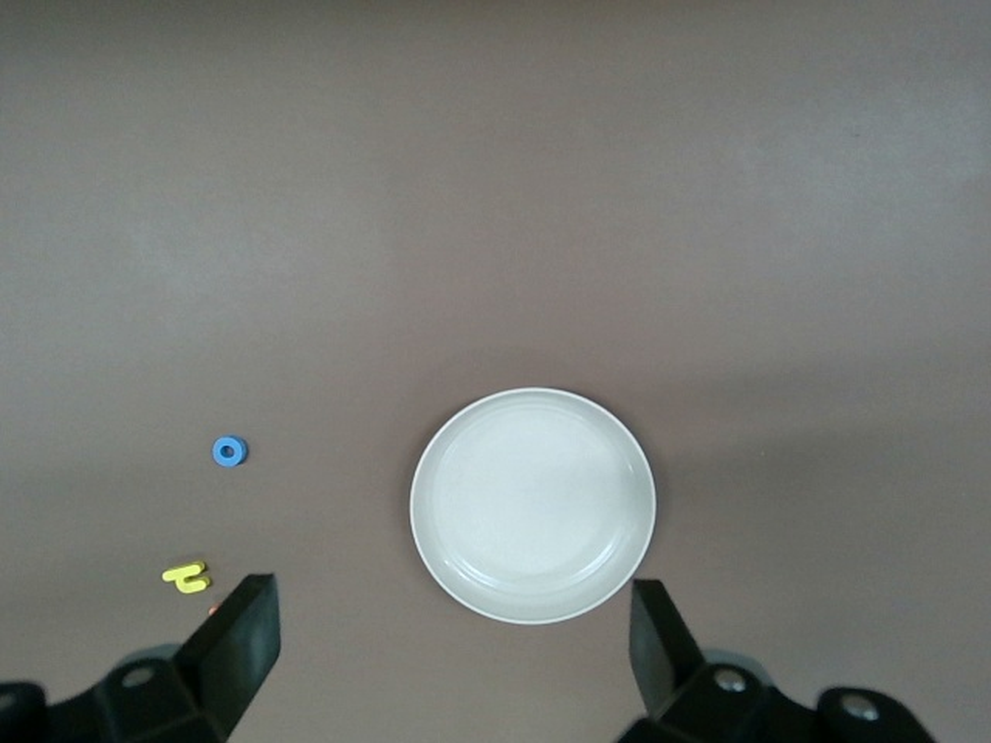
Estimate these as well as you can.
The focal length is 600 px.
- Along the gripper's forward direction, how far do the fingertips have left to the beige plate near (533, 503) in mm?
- 332 millimetres
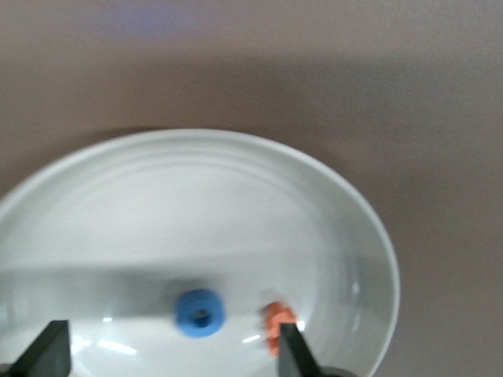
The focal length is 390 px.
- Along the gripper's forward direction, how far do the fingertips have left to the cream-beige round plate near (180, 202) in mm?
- 13 millimetres
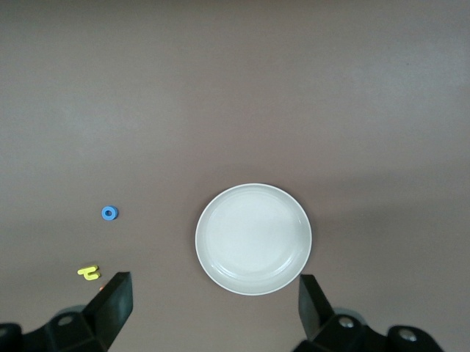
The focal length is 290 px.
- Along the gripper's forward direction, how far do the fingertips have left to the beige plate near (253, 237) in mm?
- 332 millimetres
